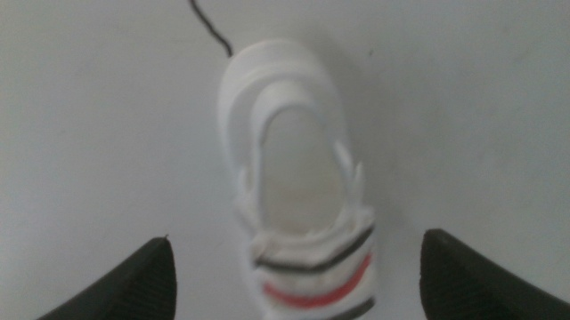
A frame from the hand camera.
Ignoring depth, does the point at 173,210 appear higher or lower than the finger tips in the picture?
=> The point at 173,210 is higher in the picture.
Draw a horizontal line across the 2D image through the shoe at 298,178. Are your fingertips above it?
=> No.
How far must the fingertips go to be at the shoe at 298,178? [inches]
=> Looks like 1.5 inches.
